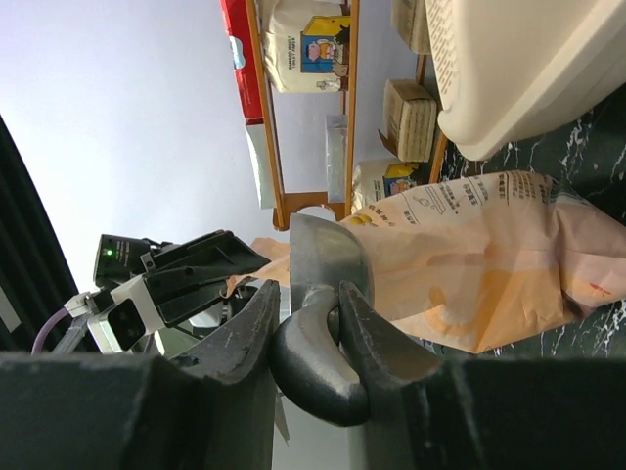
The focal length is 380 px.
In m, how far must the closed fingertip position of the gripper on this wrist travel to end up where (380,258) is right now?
0.09

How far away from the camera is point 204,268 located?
378mm

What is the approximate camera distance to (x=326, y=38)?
51.7 cm

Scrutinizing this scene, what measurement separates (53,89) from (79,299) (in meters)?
0.70

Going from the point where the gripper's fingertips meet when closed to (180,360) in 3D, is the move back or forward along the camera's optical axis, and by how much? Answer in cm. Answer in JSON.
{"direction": "back", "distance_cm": 7.5}

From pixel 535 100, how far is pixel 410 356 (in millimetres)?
209

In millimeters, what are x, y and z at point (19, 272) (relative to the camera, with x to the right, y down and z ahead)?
(-1680, 189, 2136)

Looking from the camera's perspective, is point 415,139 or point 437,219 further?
point 415,139

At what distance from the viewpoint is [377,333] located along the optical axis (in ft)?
0.30

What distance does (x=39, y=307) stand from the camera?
2294 mm

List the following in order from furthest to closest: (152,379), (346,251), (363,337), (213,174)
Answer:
1. (213,174)
2. (346,251)
3. (363,337)
4. (152,379)

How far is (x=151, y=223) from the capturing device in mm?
1011

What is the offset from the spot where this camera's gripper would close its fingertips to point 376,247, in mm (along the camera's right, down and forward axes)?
(37, -15, 76)

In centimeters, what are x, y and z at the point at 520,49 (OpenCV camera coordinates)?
(10.7, -10.0, 19.9)

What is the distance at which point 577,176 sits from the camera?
30.9 cm

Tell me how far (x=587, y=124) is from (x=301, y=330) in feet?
1.02

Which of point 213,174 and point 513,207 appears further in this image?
point 213,174

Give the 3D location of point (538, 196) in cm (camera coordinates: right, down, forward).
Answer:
(15.9, -3.1, 27.3)

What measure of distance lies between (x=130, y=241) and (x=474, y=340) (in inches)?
14.75

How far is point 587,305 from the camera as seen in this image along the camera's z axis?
27.4cm

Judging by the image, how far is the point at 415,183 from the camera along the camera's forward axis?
681 mm

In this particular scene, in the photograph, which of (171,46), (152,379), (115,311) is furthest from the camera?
(171,46)

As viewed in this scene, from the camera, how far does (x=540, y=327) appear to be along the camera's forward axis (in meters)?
0.28

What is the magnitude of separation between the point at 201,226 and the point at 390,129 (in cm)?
57.2

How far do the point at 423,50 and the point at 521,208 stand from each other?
34.5 centimetres

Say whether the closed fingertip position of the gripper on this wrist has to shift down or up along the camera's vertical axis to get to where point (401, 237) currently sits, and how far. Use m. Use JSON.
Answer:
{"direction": "up", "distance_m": 0.020}
